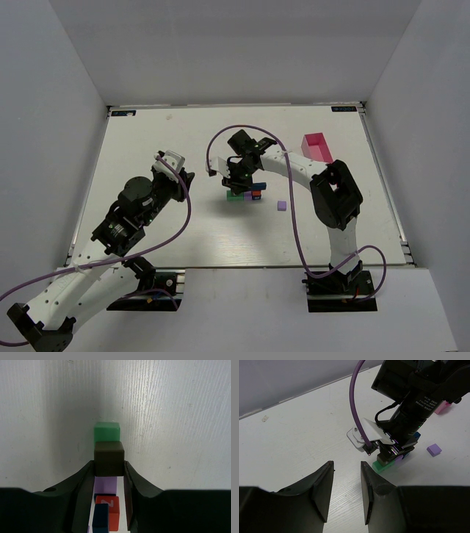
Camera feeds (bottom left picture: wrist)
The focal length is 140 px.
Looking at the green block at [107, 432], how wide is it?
2.9 centimetres.
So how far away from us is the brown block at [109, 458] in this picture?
14.0 centimetres.
